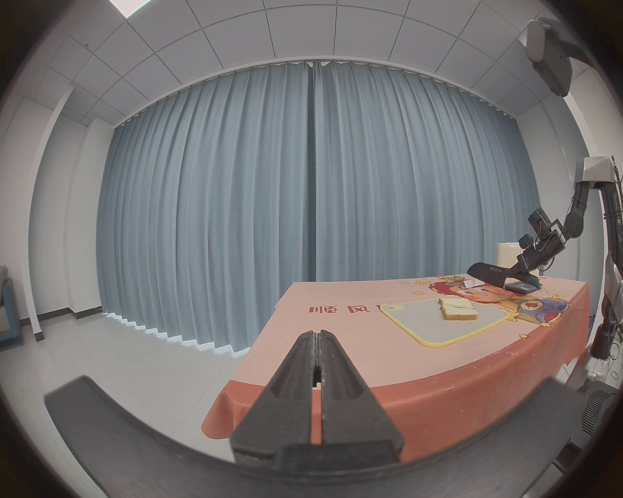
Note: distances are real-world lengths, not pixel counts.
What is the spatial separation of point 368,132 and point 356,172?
1.261 feet

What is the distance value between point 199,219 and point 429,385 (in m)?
1.569

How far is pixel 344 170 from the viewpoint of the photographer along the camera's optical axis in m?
1.152

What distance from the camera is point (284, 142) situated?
1181 millimetres

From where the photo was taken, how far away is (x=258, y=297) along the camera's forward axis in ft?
4.054

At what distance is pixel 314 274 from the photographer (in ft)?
3.903

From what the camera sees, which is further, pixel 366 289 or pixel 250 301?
pixel 250 301

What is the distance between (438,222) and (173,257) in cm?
226.6

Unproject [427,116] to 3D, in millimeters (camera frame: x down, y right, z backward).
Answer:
(-1264, 1107, -1135)

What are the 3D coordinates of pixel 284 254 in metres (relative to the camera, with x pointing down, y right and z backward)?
(0.039, -0.187, -1.201)

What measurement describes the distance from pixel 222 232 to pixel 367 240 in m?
1.115

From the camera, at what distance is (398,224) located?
3.840ft

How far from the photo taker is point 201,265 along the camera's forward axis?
123.9 centimetres

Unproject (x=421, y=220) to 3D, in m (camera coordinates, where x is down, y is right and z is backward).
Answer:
(-0.222, 0.860, -1.158)

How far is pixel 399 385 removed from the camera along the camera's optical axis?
140mm

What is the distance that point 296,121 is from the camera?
1.175m

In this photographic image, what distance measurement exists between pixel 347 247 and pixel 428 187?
850mm

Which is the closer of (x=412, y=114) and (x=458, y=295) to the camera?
(x=458, y=295)

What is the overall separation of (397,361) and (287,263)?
41.84 inches

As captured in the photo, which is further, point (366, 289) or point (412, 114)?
point (412, 114)

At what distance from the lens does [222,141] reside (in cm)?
121.3
